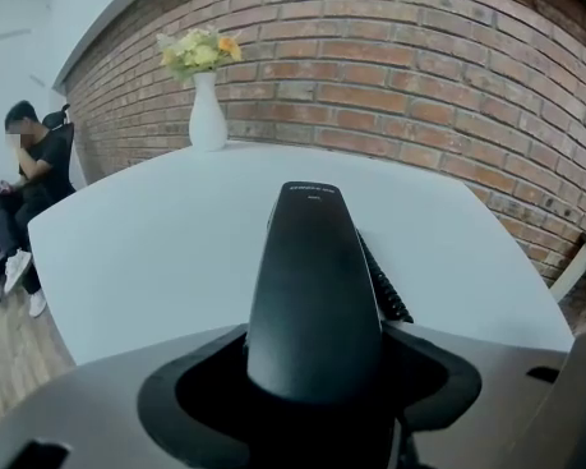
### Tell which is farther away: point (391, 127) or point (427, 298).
point (391, 127)

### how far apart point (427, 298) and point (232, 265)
~16.7 cm

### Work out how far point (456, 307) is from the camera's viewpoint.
~12.2 cm

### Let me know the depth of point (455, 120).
~32.9 cm

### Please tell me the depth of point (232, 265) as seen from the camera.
~16.4 cm

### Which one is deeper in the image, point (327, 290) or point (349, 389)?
point (327, 290)

